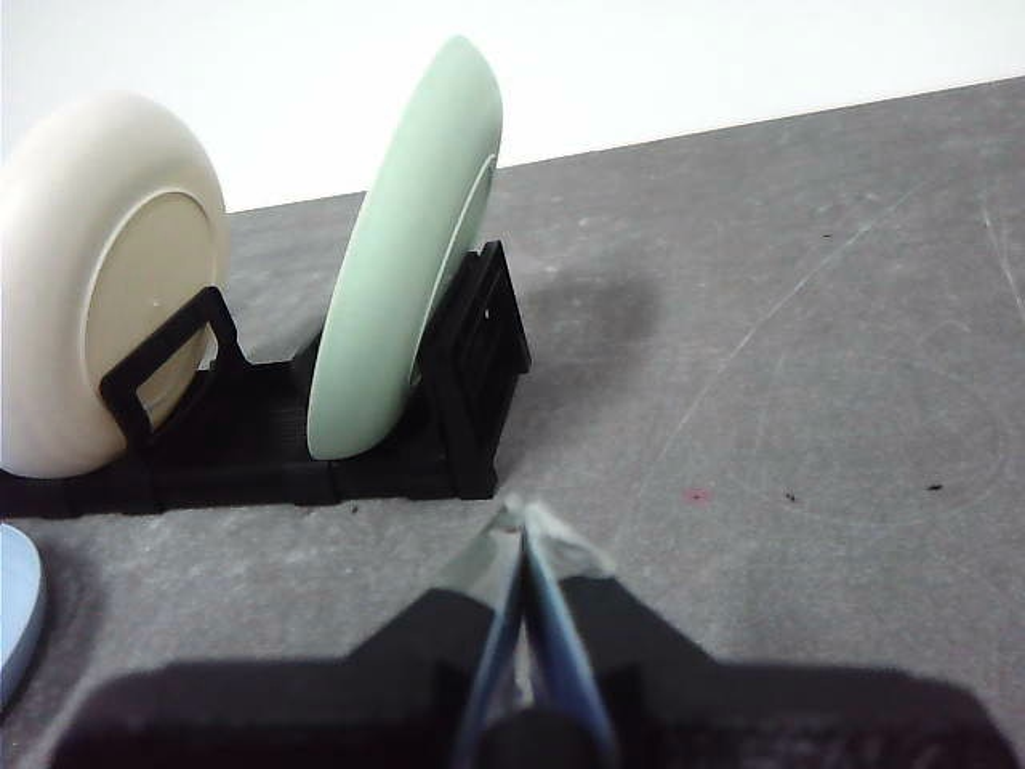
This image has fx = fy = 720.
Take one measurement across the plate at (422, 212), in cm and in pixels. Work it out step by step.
True size ≈ 17.5 cm
Opposite edges: (319, 457), (486, 62)
Size in pixels = √((486 − 319)² + (457 − 62)²) = 429 px
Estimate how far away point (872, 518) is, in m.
0.28
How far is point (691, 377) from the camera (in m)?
0.38
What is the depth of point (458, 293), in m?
0.33
